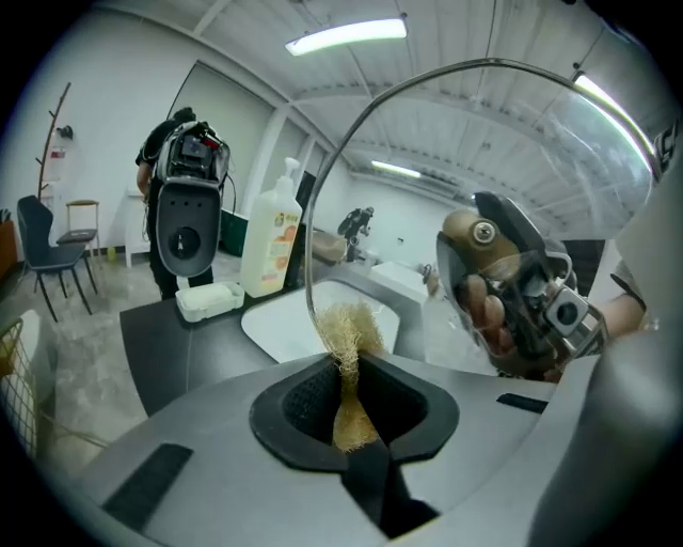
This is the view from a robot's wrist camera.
### From the camera, how far is the surface at (x=461, y=268)? Use a full sentence.
The surface at (x=461, y=268) sits 0.11 metres from the camera.

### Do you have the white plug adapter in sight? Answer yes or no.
No.

### Need the closer of the surface at (x=386, y=136) and the scrubber to the camera. Use a full sentence.
Between the surface at (x=386, y=136) and the scrubber, the one closer to the camera is the scrubber.

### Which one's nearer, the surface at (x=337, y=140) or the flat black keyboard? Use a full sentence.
I can't see the flat black keyboard here.

